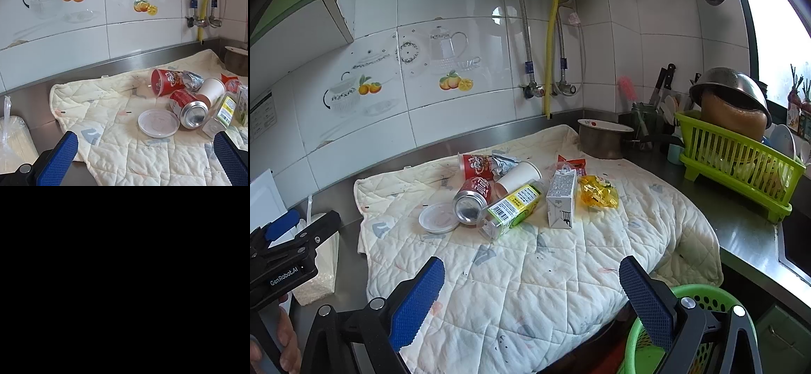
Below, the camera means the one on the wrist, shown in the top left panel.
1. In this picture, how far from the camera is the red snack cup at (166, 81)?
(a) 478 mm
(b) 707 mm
(a) 478 mm
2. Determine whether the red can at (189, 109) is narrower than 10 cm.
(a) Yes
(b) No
(a) Yes
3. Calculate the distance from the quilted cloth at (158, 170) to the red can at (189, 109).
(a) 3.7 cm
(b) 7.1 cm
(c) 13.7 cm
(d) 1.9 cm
(c) 13.7 cm
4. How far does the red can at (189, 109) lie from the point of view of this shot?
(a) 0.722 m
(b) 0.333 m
(b) 0.333 m
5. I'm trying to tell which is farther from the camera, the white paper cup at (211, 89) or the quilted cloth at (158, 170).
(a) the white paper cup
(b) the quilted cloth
(a) the white paper cup
